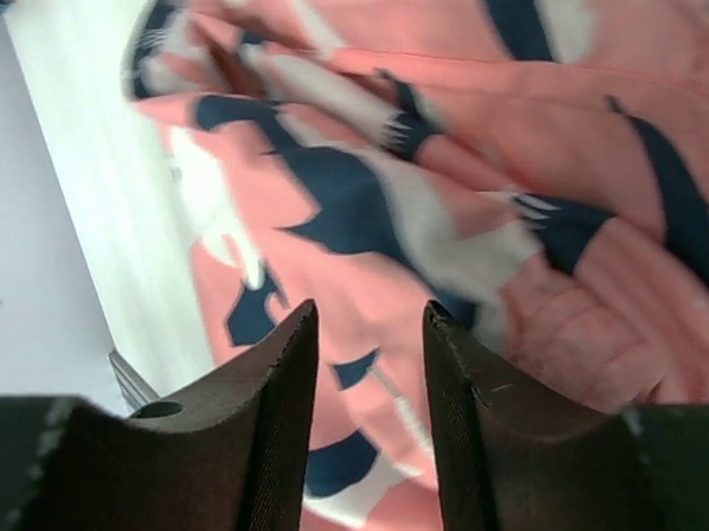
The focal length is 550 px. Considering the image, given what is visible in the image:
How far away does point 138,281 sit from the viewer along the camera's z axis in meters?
0.53

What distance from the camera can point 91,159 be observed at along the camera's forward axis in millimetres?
520

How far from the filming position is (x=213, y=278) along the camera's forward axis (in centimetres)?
26.5

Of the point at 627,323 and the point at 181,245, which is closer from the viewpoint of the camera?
the point at 627,323

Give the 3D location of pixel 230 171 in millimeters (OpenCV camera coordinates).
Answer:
(-42, -32, 183)

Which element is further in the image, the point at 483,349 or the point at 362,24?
the point at 362,24

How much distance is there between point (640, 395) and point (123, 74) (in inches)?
14.67

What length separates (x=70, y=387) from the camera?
31.76 inches

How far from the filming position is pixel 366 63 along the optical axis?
15.6 cm

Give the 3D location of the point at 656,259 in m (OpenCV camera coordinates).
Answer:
(0.063, -0.001, 0.111)

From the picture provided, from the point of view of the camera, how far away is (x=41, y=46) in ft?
1.74

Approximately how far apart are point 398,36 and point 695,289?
95 millimetres

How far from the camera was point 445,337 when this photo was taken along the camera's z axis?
0.12m

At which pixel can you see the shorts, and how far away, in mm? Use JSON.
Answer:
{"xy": [547, 196], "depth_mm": 130}

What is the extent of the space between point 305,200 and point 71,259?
72.1cm

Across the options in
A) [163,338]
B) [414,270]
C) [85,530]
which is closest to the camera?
[85,530]

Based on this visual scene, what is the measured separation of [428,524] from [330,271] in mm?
90

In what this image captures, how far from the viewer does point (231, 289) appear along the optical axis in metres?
0.26
